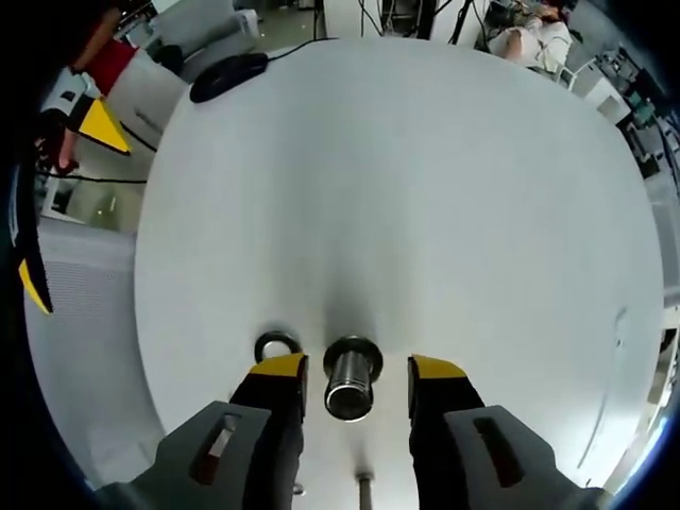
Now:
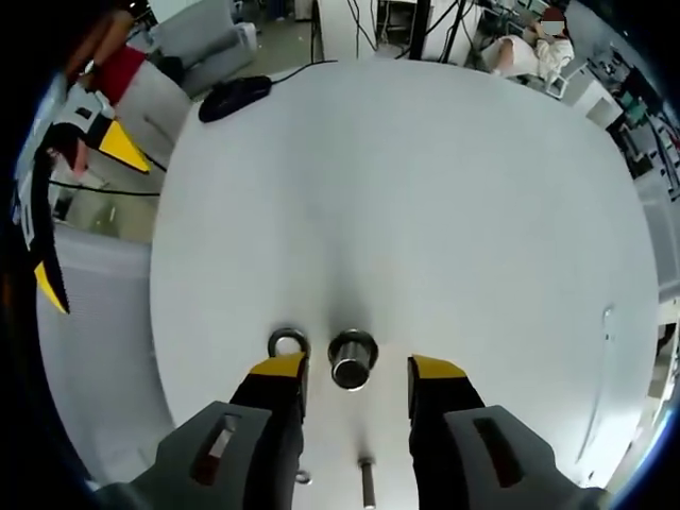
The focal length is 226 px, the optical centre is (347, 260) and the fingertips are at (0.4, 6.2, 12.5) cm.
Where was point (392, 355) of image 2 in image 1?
[396, 363]
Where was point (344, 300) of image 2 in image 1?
[343, 300]
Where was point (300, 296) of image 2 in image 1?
[291, 295]
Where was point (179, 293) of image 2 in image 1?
[163, 289]
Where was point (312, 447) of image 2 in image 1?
[310, 458]
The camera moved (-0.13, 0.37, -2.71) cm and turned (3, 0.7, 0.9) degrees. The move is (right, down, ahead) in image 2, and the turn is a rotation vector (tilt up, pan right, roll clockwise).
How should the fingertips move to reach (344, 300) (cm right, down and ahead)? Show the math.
Same point in image 1: (343, 300)
Lens distortion: too large to triangulate
Depth by eye ≈ 17.3 cm
Right of the camera = (x − centre x) × depth / focal length = (344 − 347) × 17.3 / 226 = -0.2 cm
Down from the camera = (y − centre y) × depth / focal length = (300 − 260) × 17.3 / 226 = 3.1 cm
From the fingertips = (right, down, depth) − fingertips = (-0.2, 3.1, 17.3) − (0.4, 6.2, 12.5) = (-0.6, -3.1, 4.8) cm
Between the fingers? no
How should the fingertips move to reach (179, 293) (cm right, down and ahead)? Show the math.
Same point in image 1: (163, 289)
Lens distortion: too large to triangulate
Depth by eye ≈ 17.9 cm
Right of the camera ≈ -17.0 cm
Down from the camera ≈ 3.4 cm
From the fingertips = (right, down, depth) − fingertips = (-17.0, 3.4, 17.9) − (0.4, 6.2, 12.5) = (-17.4, -2.8, 5.4) cm
Between the fingers? no
